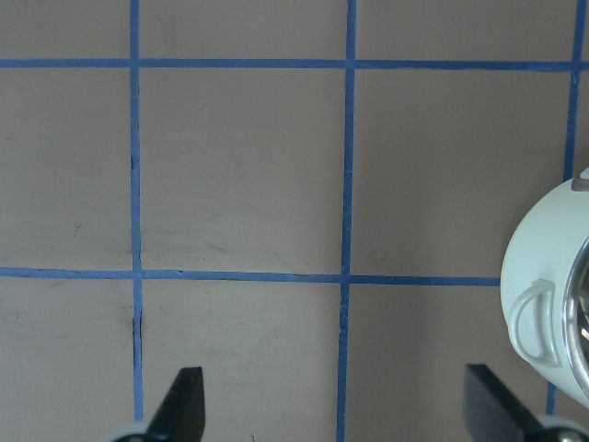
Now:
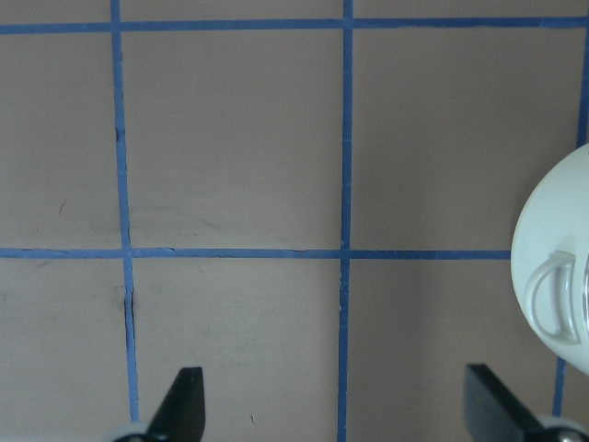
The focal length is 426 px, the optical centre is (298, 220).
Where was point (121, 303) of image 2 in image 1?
[130, 323]
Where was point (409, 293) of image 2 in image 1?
[406, 317]
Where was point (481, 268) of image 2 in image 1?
[474, 294]
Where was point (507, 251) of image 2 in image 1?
[497, 279]
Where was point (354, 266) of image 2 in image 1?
[354, 290]
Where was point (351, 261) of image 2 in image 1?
[350, 285]
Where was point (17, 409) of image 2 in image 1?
[24, 425]
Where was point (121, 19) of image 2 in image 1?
[140, 56]
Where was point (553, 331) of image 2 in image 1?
[537, 355]
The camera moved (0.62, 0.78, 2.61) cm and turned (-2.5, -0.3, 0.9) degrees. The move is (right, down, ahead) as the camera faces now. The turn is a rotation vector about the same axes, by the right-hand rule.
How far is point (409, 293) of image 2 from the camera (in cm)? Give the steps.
Same point in image 1: (406, 317)
Lens distortion: small
Without the rotation = (406, 317) rotated by (2.5, 0.3, -0.9) degrees = (409, 296)
Disparity in y = 296 − 293 = 3 px, too small to triangulate
Depth by eye ≈ 45.9 cm
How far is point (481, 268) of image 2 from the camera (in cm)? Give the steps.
Same point in image 1: (474, 294)
Lens distortion: small
Without the rotation = (474, 294) rotated by (2.5, 0.3, -0.9) degrees = (476, 272)
Disparity in x = 476 − 481 = -5 px, too small to triangulate
Depth by eye ≈ 45.3 cm
